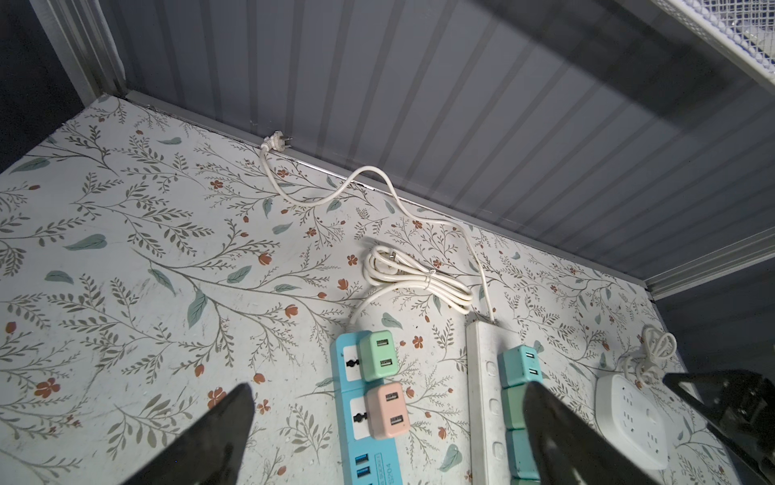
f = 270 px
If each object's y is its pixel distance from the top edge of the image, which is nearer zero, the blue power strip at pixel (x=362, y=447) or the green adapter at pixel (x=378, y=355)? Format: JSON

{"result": "the green adapter"}

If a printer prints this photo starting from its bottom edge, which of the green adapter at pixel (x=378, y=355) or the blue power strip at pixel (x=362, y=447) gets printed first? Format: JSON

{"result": "the blue power strip"}

